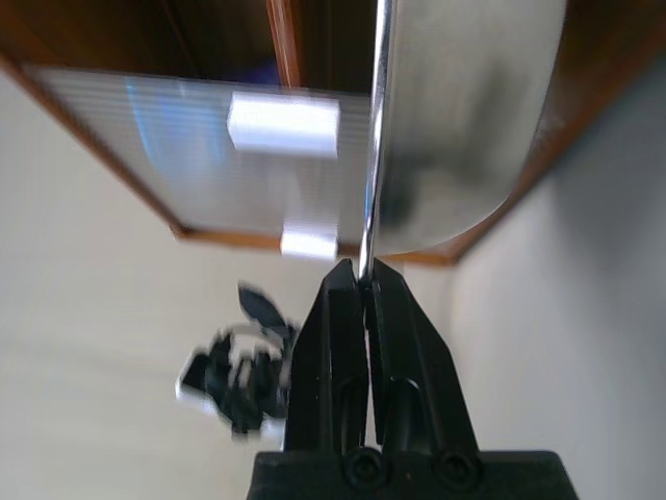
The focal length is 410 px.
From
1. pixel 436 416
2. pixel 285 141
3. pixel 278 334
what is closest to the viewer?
pixel 436 416

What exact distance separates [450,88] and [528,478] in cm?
8.3

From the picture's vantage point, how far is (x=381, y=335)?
7.6 cm

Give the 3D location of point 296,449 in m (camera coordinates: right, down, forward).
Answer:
(-0.005, 0.031, 0.064)

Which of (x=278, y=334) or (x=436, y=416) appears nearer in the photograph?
(x=436, y=416)

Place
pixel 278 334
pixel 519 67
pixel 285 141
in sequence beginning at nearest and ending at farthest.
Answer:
pixel 519 67 < pixel 285 141 < pixel 278 334

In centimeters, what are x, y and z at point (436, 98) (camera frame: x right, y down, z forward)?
(2.6, -3.7, 9.9)

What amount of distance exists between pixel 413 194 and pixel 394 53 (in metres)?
0.036

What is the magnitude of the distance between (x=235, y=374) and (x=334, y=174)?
0.696ft

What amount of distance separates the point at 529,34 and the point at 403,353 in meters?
0.080

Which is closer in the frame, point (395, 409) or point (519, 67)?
point (395, 409)

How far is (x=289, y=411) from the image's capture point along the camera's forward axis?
0.215 feet

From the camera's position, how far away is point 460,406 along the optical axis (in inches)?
2.60

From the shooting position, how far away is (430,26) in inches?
3.53

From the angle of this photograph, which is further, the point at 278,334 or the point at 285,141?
the point at 278,334

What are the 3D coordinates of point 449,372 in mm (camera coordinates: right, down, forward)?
(21, 21, 70)

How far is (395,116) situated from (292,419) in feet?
0.235

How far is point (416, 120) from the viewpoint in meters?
0.101

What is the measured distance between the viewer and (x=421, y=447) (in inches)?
2.65

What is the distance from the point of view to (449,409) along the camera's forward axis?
0.215 ft

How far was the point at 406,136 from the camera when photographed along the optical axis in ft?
0.336

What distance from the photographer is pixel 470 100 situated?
10.2 centimetres

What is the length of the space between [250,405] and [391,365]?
0.333 meters
